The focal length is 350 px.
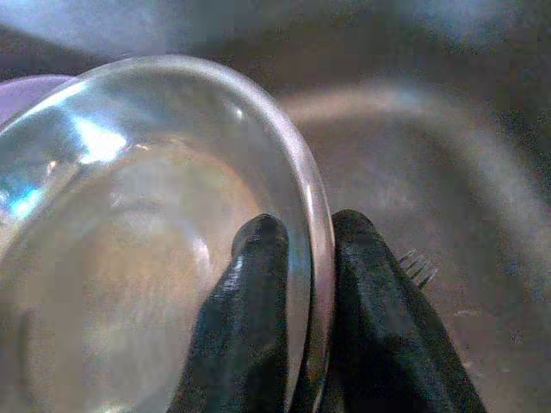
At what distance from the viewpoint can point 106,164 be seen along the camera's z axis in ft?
0.52

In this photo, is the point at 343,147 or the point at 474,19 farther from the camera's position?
the point at 343,147

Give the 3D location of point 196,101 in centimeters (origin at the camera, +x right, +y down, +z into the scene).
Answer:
(-2.9, -3.7, 12.8)

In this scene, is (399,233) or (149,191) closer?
(149,191)

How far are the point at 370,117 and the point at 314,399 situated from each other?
21.7 centimetres

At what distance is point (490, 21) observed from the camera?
7.64 inches

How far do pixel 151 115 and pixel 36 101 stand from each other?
49 millimetres

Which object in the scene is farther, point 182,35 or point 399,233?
point 399,233

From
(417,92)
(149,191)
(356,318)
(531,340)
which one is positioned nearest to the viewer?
(356,318)

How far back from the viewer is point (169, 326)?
122 millimetres

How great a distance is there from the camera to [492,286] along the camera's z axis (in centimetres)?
20.0

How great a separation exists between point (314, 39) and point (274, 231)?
0.559 feet

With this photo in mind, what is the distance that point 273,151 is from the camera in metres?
0.11

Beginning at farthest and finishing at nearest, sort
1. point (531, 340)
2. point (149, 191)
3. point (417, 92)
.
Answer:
point (417, 92) > point (531, 340) > point (149, 191)

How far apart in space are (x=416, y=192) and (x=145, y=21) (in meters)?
0.20

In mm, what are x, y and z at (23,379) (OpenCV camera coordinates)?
(-93, 66, 128)

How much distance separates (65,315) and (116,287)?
0.03 meters

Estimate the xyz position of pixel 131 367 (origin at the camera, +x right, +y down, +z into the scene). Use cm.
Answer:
(-4.9, 5.8, 11.9)

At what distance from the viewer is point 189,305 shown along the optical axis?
0.12m

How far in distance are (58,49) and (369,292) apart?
214 mm

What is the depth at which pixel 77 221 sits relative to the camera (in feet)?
0.51

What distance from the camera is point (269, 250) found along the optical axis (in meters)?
0.07

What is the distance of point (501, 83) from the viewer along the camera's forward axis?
0.683ft
